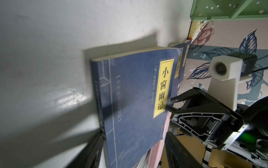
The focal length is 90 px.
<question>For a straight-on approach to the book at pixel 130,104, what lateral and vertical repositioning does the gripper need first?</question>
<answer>left 0.2 centimeters / up 2.0 centimeters</answer>
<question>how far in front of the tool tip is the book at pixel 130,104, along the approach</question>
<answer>~2.2 centimeters</answer>
